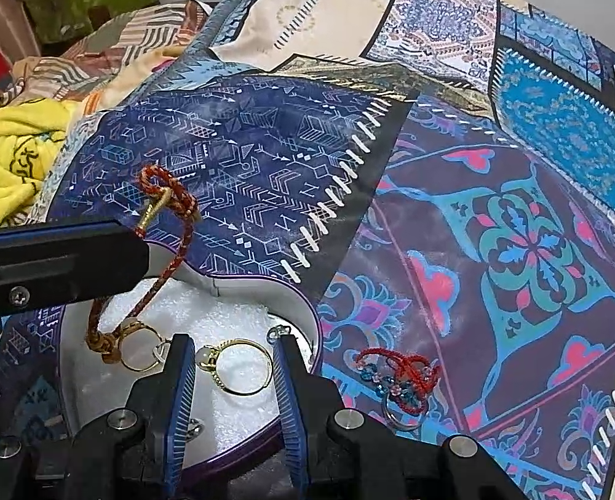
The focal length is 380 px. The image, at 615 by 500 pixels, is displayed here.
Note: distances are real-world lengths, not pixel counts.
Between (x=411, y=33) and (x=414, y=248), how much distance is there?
16.61 inches

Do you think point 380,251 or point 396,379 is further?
point 380,251

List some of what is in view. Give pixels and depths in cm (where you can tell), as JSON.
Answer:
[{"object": "dish", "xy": [78, 370], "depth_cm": 11.5}, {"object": "bedspread", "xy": [486, 247], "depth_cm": 17.7}, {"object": "gold ring", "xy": [240, 374]}]

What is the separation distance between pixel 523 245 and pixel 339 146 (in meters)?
0.118

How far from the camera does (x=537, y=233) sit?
0.603 ft

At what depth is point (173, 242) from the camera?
7.32 inches

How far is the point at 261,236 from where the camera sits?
0.189m

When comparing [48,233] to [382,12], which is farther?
[382,12]

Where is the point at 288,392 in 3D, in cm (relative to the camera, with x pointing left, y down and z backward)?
(0.4, 3.5, -9.1)

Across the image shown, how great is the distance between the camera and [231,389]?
0.393ft

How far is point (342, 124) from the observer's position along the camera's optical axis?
0.218m

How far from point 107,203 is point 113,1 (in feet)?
4.795

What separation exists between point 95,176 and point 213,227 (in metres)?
0.104

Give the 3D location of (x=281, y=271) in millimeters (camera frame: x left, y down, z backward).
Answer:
(12, 10, -179)

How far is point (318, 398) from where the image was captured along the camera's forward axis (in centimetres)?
8.9

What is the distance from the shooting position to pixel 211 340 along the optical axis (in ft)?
0.436

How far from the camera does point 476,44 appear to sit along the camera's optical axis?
44.9cm

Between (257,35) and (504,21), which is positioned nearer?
(257,35)
